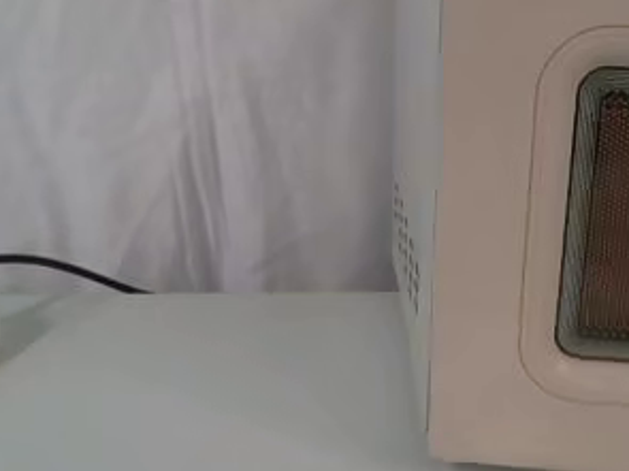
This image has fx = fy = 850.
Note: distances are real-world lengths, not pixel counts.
the point at (169, 150) ↔ the point at (218, 65) distance - 3 inches
the point at (97, 205) → the point at (393, 235) length - 9 inches
depth to the point at (169, 150) - 27 inches
Euclidean distance the point at (222, 133) to the point at (178, 28) - 3 inches
the point at (222, 133) depth - 26 inches
estimated depth of the point at (566, 290) - 14 inches
camera range to the point at (218, 65) - 26 inches
